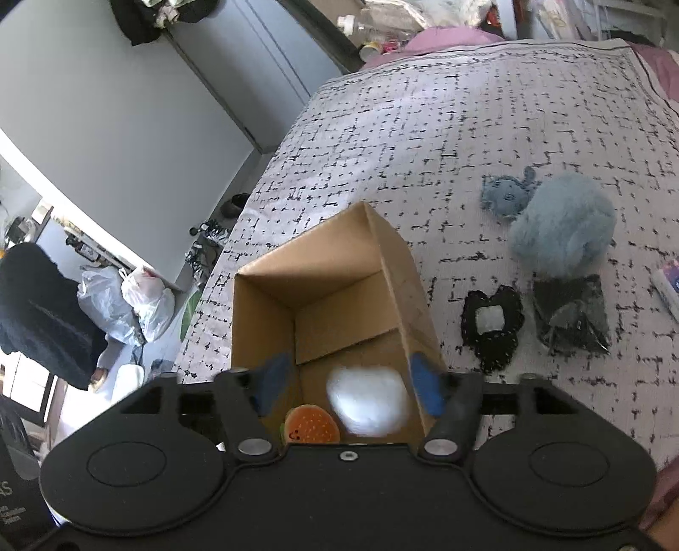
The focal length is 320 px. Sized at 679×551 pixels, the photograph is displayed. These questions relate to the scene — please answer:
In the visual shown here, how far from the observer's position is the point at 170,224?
125.6cm

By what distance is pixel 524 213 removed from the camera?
22.0 cm

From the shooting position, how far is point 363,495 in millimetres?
44

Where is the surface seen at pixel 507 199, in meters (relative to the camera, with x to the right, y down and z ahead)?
(0.155, -0.079, 0.275)

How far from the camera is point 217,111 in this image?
55.25 inches

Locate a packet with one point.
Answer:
(669,288)

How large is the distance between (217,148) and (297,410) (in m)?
1.563

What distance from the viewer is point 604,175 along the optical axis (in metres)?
0.245

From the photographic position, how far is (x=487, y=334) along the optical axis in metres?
0.230

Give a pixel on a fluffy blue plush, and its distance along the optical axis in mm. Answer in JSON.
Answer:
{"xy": [562, 225], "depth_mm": 184}

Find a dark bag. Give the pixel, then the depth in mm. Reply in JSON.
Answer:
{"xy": [571, 314], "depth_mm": 181}

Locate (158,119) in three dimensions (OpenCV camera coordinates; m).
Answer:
(-0.874, -0.736, 1.118)

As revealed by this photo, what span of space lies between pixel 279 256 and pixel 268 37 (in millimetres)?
1285

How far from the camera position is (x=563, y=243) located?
0.610ft

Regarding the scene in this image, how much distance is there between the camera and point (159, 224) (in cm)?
121.1

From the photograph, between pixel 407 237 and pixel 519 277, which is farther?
pixel 407 237

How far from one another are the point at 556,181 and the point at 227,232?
1.271m

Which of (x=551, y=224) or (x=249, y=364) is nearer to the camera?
(x=551, y=224)

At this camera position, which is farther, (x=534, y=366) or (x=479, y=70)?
(x=479, y=70)

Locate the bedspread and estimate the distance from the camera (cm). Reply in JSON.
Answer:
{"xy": [446, 127], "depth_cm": 40.6}

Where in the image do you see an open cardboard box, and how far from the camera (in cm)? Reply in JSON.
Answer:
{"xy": [395, 271], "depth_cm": 22.0}

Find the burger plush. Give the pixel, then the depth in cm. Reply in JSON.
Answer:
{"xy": [312, 426], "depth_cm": 24.3}

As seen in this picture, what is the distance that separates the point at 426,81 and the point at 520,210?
381mm
